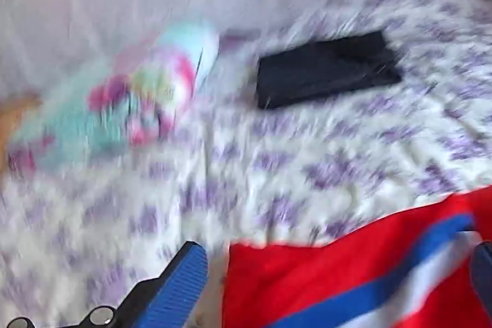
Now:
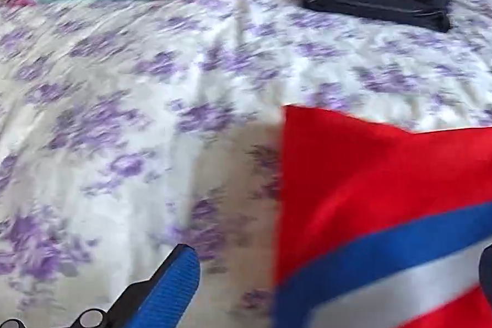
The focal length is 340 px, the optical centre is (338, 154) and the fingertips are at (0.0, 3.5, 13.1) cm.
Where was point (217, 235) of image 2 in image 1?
out of view
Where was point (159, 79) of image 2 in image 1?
[148, 233]
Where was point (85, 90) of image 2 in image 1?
[100, 257]
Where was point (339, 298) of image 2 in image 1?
out of view
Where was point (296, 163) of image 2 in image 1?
[234, 296]
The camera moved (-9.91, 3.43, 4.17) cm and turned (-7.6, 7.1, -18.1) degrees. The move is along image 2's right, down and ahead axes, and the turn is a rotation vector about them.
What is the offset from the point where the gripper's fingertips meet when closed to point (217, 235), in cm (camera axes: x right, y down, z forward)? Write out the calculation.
Match in image 1: out of view, so can't triangulate
Depth by eye ≈ 16.1 cm
Right of the camera ≈ -6.1 cm
Down from the camera ≈ 4.1 cm
Offset = (right, down, depth) − fingertips = (-6.1, 4.1, 16.1) − (0.0, 3.5, 13.1) = (-6.1, 0.6, 3.0) cm
Would closing now pinch that exact spot? no
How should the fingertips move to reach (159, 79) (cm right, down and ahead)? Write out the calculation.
Match in image 1: (148, 233)
Lens distortion: too large to triangulate
Depth by eye ≈ 23.5 cm
Right of the camera ≈ -14.0 cm
Down from the camera ≈ -5.9 cm
Offset = (right, down, depth) − fingertips = (-14.0, -5.9, 23.5) − (0.0, 3.5, 13.1) = (-14.0, -9.4, 10.4) cm
Would closing now pinch that exact spot? no
